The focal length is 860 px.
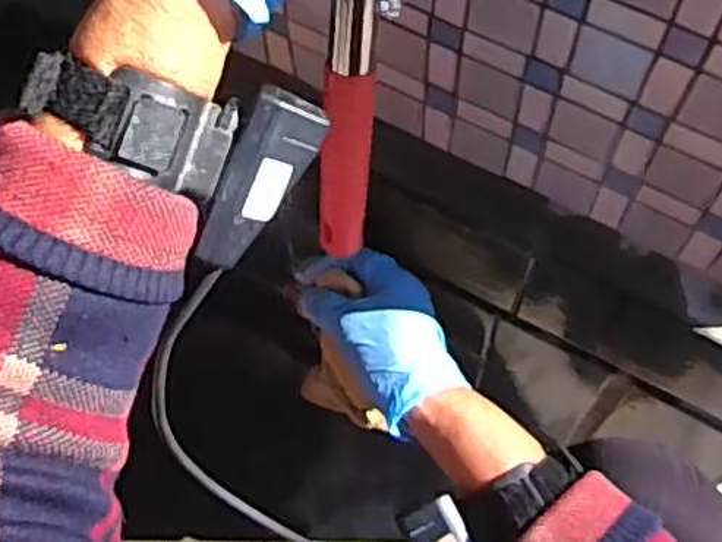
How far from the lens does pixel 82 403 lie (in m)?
0.294

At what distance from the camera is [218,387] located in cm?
111.2

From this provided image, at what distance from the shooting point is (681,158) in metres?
0.475

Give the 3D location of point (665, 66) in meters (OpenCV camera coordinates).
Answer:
(0.153, -0.102, 0.427)

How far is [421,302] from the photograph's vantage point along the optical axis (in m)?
0.566

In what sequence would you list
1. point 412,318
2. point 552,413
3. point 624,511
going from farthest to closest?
point 552,413
point 412,318
point 624,511

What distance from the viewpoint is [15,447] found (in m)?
0.279

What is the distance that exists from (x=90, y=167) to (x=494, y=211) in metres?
0.370

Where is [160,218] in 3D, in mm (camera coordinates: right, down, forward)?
(-68, -18, 292)

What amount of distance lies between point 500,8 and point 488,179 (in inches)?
6.40

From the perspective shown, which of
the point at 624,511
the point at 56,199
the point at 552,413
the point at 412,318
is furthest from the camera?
the point at 552,413

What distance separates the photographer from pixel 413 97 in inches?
22.18

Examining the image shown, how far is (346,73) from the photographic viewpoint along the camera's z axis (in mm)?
401

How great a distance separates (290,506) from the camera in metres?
1.044

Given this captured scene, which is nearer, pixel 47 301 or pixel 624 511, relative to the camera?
pixel 47 301

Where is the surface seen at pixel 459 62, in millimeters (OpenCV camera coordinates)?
(58, -124, 509)

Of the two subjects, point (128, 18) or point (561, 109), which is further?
point (561, 109)

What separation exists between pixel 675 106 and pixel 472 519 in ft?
0.836

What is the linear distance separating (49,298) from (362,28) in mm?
189

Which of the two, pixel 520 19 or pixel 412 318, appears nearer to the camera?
pixel 520 19

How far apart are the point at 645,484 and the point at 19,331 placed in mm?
392

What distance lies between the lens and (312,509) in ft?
3.423

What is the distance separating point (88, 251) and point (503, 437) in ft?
0.961
